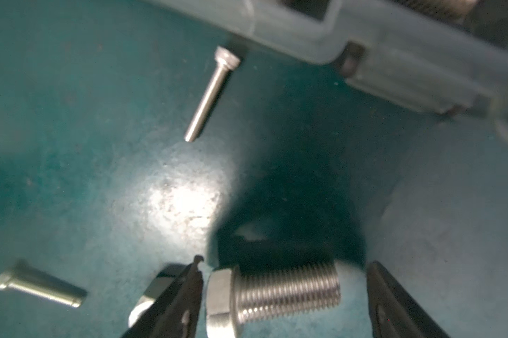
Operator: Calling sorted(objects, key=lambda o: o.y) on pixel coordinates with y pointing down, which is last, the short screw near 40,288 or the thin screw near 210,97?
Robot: the short screw
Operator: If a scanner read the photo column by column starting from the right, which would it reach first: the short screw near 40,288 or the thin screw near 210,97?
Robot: the thin screw
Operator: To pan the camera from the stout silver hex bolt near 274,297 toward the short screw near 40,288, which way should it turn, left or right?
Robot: left
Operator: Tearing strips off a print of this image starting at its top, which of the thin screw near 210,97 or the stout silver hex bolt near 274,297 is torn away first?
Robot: the thin screw
